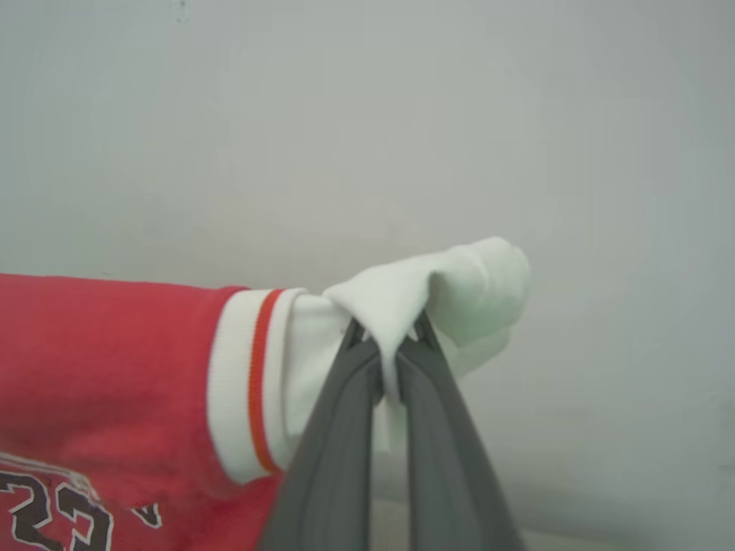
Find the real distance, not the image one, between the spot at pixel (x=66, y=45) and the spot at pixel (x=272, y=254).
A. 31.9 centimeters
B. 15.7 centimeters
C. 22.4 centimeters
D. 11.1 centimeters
A. 31.9 centimeters

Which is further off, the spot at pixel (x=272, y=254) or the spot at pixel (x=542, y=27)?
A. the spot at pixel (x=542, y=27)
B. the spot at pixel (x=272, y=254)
B. the spot at pixel (x=272, y=254)

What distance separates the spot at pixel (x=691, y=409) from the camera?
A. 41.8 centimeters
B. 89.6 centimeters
A. 41.8 centimeters

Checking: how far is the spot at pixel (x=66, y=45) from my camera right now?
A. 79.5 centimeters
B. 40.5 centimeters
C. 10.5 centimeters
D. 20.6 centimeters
B. 40.5 centimeters

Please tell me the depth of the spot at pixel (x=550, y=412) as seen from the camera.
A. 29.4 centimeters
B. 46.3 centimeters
B. 46.3 centimeters

